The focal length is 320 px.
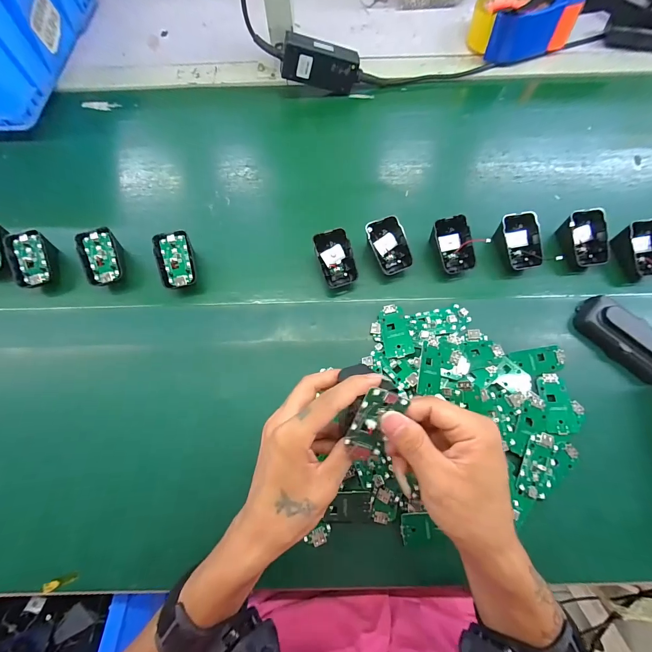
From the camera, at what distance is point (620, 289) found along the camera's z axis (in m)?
0.42

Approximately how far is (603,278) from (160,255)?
0.57 m

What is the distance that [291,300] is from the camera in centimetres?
41.1

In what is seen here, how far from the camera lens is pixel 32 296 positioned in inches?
16.58

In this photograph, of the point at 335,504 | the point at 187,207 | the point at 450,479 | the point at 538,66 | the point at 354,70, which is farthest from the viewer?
the point at 538,66

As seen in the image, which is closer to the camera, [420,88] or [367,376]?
[367,376]

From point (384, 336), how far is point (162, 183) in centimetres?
39.4

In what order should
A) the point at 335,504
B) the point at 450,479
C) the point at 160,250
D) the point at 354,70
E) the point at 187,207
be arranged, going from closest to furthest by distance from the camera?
the point at 450,479 < the point at 335,504 < the point at 160,250 < the point at 187,207 < the point at 354,70

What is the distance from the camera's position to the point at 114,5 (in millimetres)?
630

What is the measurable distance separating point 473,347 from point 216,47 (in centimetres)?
68.5

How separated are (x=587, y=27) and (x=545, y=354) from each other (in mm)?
637

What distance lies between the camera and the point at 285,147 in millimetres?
510

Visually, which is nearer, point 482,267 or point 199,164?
point 482,267

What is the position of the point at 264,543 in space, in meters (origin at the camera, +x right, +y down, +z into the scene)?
(-0.043, 0.152, 0.223)

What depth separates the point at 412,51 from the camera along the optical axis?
56.9cm

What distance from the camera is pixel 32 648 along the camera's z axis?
46.2 cm

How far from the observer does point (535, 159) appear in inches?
18.71

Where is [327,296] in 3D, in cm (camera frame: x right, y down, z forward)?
(0.2, -3.9, 42.0)

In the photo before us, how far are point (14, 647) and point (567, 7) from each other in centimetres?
126.3

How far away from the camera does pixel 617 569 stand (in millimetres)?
308

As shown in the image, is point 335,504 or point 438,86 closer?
point 335,504

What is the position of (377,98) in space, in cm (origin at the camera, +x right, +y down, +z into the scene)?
(8.6, -38.2, 53.4)

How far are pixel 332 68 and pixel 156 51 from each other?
34.7cm
